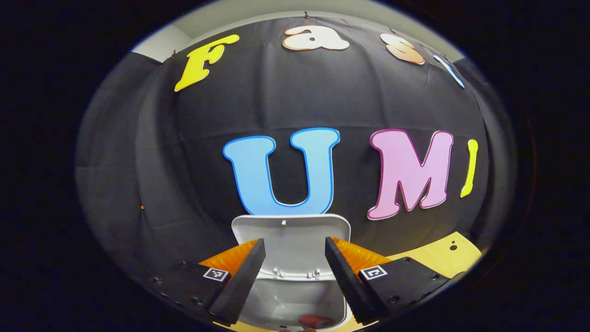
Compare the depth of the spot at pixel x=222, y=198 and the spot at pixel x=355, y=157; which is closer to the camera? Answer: the spot at pixel x=355, y=157
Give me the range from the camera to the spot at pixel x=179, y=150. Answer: roughly 43.9 centimeters
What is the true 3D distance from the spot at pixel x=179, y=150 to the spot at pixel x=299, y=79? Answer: roughly 51.3 centimeters
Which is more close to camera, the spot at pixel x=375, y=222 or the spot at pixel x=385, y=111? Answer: the spot at pixel x=385, y=111
